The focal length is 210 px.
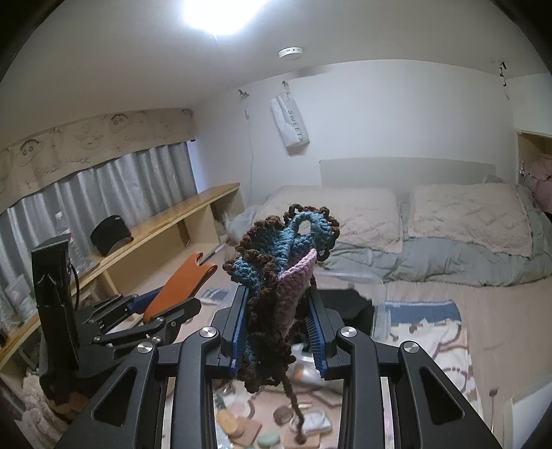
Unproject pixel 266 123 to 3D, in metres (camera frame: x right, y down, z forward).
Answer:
(-0.067, -0.691, 1.159)

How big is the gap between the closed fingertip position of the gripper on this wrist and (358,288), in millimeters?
433

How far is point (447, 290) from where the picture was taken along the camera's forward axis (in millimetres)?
591

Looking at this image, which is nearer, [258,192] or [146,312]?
[146,312]

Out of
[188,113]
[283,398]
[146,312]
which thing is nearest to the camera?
[146,312]

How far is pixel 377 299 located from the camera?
0.423 meters

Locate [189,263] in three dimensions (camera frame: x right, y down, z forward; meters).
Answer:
(-0.094, 0.028, 0.212)

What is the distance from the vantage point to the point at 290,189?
1143 mm

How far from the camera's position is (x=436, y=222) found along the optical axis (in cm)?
69.3

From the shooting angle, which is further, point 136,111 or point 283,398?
point 136,111

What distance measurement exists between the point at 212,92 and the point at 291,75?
49.4 centimetres

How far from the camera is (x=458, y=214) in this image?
65.1cm

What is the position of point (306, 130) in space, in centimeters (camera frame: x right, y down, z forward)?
(16.6, -61.2, 110.1)

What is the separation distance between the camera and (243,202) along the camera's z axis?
1.470 meters

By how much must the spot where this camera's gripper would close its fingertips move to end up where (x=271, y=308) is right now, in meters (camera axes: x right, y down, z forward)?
(-0.004, -0.002, -0.030)

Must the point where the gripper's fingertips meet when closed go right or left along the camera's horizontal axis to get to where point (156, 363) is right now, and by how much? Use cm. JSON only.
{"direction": "left", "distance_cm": 4.6}

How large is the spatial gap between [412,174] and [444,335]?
882 millimetres

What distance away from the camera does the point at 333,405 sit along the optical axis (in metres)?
0.372

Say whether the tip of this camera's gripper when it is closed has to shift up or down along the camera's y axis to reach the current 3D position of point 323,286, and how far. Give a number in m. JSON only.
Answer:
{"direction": "down", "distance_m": 0.092}

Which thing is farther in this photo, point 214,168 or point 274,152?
point 214,168

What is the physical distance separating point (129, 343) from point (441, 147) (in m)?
1.375

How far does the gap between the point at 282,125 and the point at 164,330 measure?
3.722 feet

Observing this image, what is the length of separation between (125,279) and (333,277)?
98.5 cm

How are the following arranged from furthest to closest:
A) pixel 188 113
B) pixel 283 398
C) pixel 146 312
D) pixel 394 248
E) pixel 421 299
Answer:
pixel 188 113 → pixel 394 248 → pixel 421 299 → pixel 283 398 → pixel 146 312

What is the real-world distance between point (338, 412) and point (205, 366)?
1.600 feet

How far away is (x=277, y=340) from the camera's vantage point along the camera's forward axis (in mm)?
97

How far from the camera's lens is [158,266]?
3.549ft
